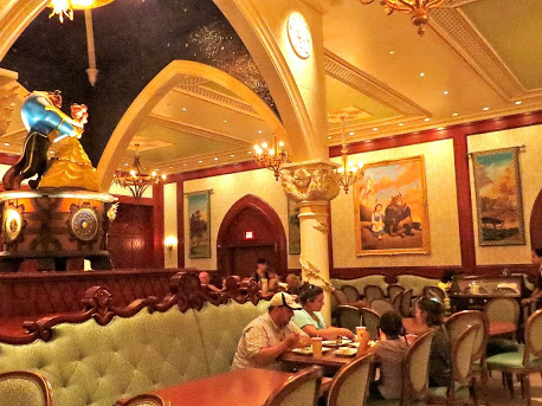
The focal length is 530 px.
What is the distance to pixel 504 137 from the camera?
38.8 ft

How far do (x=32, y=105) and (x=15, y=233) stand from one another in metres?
1.23

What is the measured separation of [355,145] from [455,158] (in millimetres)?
2535

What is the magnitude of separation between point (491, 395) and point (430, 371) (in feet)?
6.86

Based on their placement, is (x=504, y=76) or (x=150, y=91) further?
(x=504, y=76)

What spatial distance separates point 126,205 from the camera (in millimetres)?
16407

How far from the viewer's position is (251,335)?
13.4 ft

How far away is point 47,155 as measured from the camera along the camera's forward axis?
16.7 ft

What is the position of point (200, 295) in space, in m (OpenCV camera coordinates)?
(-0.61, 0.80, 4.56)

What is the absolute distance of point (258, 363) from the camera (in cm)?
403

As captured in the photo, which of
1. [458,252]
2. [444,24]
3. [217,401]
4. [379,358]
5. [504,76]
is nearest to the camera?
[217,401]

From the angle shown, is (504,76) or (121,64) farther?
(504,76)

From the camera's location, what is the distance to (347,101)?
35.7 ft

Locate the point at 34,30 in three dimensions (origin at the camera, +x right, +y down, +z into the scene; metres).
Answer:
(-3.49, -2.55, 7.58)

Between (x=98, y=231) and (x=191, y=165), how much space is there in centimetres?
1155

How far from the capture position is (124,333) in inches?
146

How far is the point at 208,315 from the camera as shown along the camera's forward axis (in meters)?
4.54

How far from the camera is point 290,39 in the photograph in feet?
19.7

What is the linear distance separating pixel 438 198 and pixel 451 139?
1.38 m

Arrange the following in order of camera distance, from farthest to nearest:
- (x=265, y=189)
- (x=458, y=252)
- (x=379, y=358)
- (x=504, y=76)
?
1. (x=265, y=189)
2. (x=458, y=252)
3. (x=504, y=76)
4. (x=379, y=358)

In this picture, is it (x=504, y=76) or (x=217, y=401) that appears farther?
(x=504, y=76)

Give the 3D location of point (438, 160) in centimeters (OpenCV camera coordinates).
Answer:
(387, -99, 1256)

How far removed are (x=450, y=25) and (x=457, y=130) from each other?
17.3 ft
